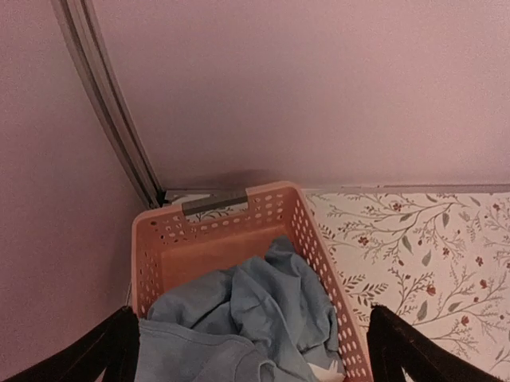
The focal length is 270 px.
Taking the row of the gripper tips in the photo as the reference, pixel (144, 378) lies below it.
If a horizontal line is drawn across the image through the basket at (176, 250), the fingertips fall below it.
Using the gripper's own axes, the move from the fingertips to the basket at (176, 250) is 107mm left, 148mm down and 227mm forward.
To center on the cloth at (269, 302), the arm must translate right.
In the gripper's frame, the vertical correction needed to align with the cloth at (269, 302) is 127mm down.
